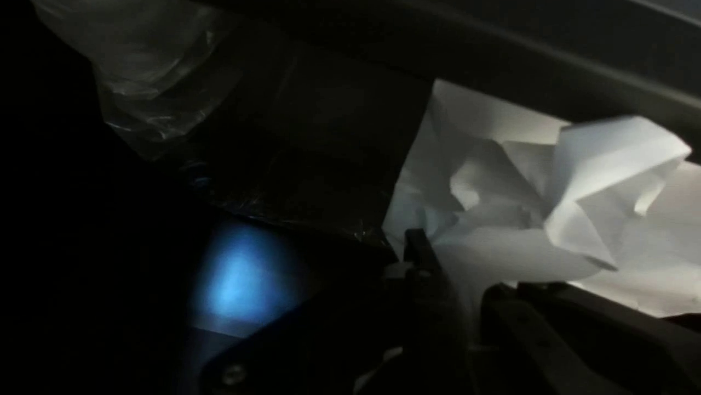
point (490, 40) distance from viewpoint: 8.9 centimeters
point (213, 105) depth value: 23.9 centimeters
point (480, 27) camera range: 8.7 centimeters
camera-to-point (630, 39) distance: 9.1 centimeters
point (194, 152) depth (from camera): 28.4 centimeters
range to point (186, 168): 31.3 centimeters
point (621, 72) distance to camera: 9.1 centimeters
